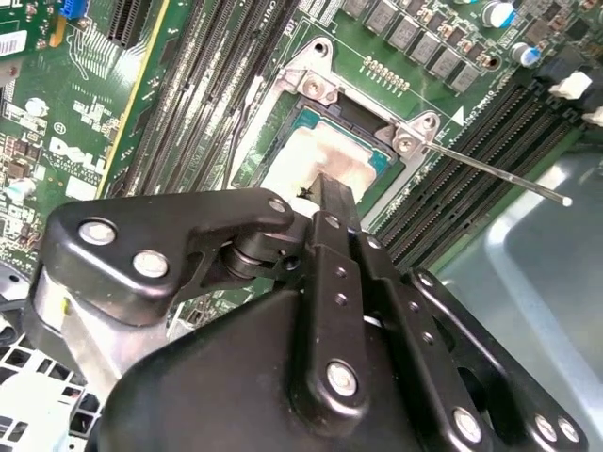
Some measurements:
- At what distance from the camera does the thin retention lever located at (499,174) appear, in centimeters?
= 12.0
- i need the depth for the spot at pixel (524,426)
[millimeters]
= 80
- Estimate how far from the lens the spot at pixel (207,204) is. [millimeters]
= 96
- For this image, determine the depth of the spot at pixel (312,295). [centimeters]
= 8.0
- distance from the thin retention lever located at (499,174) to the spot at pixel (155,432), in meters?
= 0.119
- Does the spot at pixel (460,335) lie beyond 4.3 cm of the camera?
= yes
